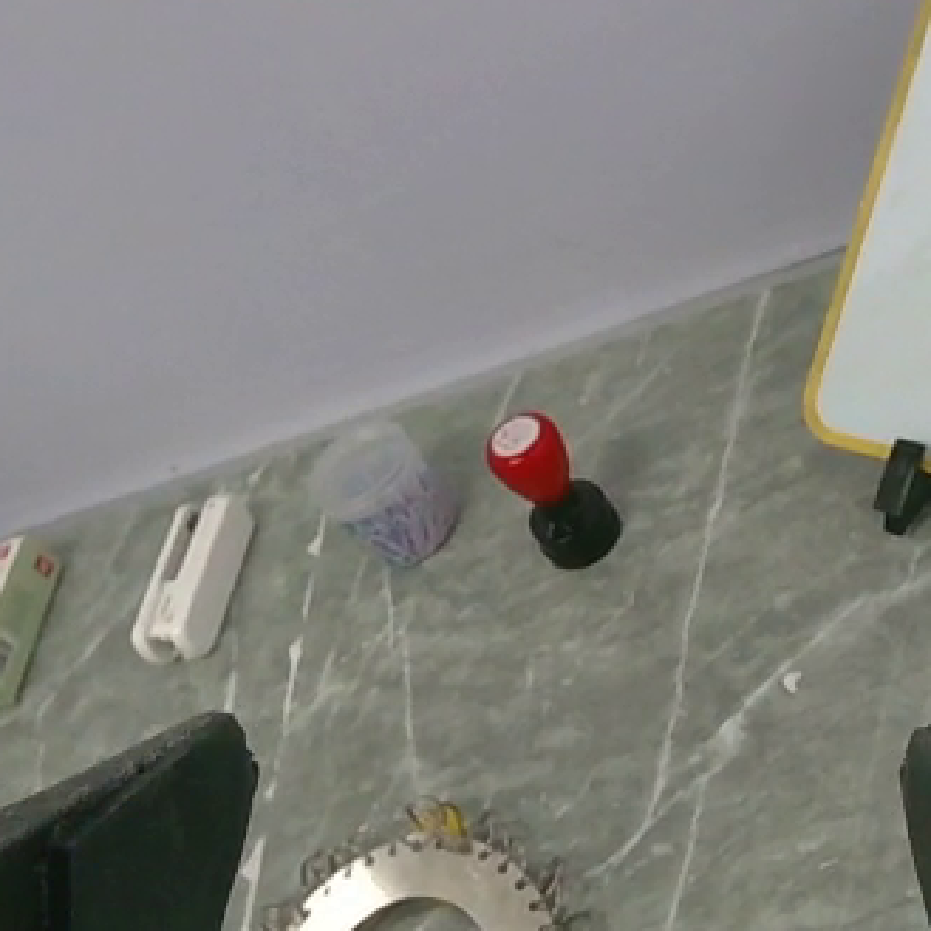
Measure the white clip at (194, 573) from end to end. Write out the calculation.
Actual size ≈ 10.2 cm
Opposite edges: (164, 664), (220, 497)
Size in the image = √((220 − 164)² + (664 − 497)²) = 176 px
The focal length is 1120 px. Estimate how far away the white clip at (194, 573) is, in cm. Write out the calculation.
Depth = focal length × actual size / size in the image = 1120 × 10.2 / 176 = 64.9 cm
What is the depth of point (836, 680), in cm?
45.0
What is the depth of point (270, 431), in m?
0.73
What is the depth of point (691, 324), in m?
0.62
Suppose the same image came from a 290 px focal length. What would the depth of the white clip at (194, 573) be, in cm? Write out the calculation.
Depth = focal length × actual size / size in the image = 290 × 10.2 / 176 = 16.8 cm
